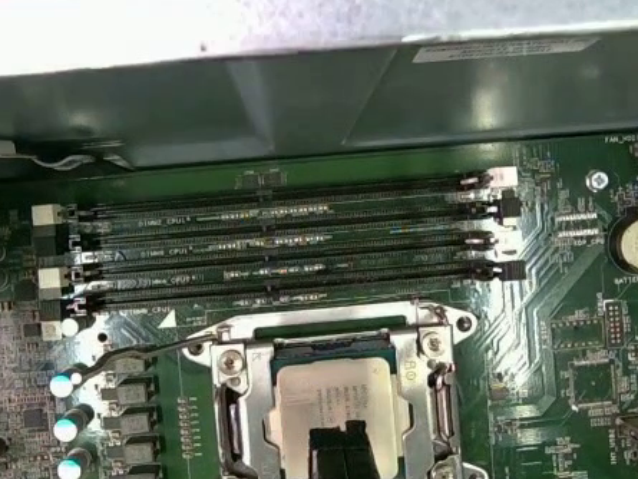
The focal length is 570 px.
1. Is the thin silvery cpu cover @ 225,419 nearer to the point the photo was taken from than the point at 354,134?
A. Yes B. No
B. No
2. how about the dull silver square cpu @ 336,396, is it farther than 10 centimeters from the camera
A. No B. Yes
B. Yes
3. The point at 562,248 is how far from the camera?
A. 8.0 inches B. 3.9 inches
A. 8.0 inches
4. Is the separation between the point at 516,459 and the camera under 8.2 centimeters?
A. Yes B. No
B. No
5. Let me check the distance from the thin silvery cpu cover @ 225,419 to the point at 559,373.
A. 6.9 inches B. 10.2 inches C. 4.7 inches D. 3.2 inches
C. 4.7 inches
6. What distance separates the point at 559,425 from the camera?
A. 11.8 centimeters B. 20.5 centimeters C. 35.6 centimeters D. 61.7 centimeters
B. 20.5 centimeters
